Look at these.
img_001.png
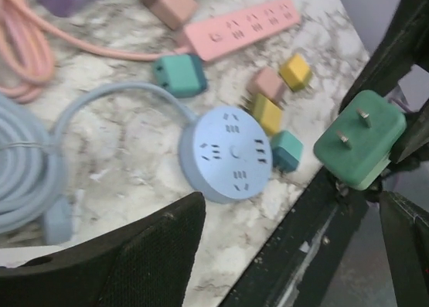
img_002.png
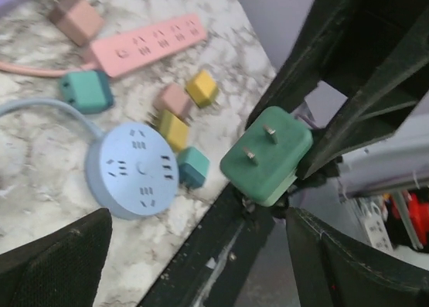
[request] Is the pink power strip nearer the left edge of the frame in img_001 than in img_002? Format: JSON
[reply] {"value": "no"}
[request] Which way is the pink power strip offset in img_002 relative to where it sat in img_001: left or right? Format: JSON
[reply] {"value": "left"}
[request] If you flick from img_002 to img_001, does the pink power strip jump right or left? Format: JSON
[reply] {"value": "right"}
